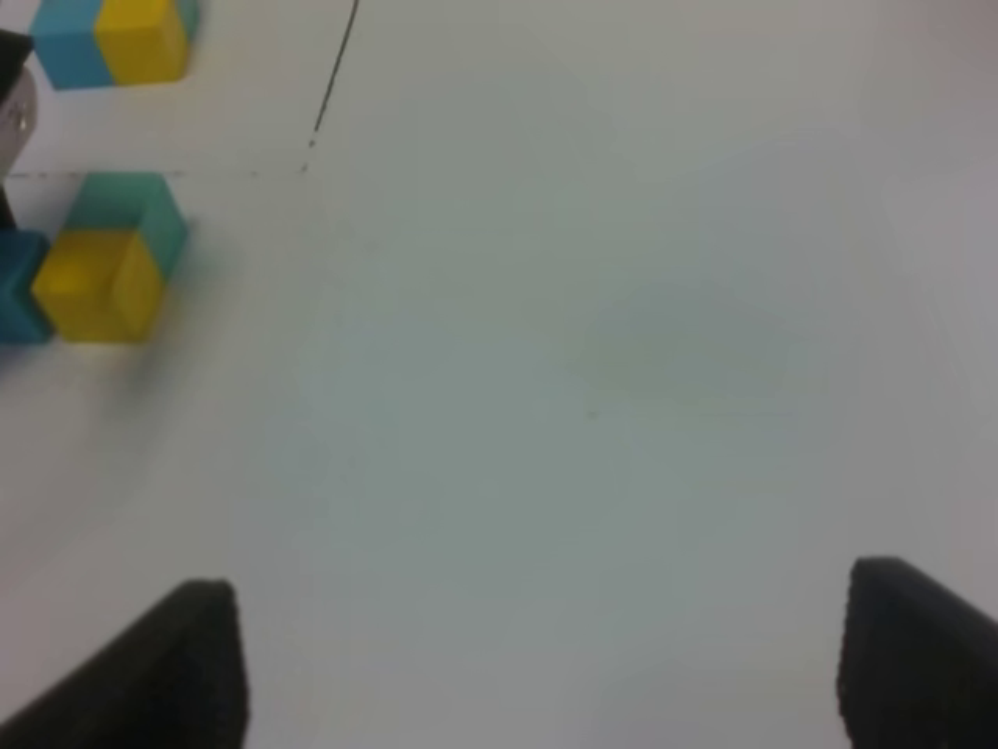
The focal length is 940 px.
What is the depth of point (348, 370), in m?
0.433
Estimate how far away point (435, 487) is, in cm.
39.3
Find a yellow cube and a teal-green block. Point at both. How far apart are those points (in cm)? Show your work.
Yellow cube: pixel (99, 281), depth ~ 42.6 cm
Teal-green block: pixel (116, 198), depth ~ 45.9 cm
Offset in the image plane ~ 4.4 cm
Depth offset = 45.9 - 42.6 = 3.3 cm
Total distance = sqrt(offset in the image plane**2 + depth offset**2) = sqrt(4.4**2 + 3.3**2) = 5.5 cm
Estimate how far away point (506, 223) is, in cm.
48.4
